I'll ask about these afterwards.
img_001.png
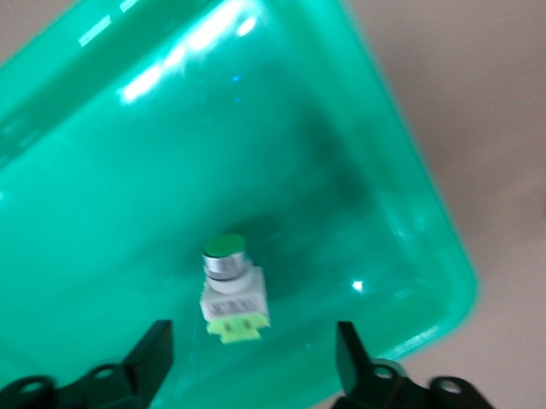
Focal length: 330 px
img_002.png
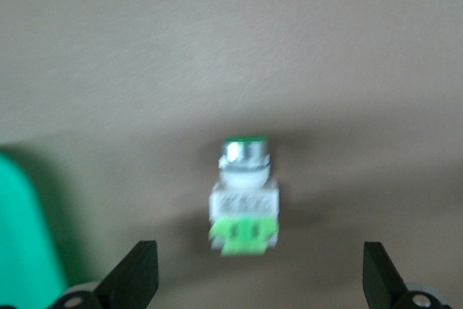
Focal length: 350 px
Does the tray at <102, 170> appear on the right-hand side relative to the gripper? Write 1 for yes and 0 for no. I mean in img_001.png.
0
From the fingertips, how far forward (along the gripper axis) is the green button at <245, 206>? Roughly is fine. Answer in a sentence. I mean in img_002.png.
In the gripper's forward direction, the gap from the tips to the green button at <245, 206> measures 2 cm.
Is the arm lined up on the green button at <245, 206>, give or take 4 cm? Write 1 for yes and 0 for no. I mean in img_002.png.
1
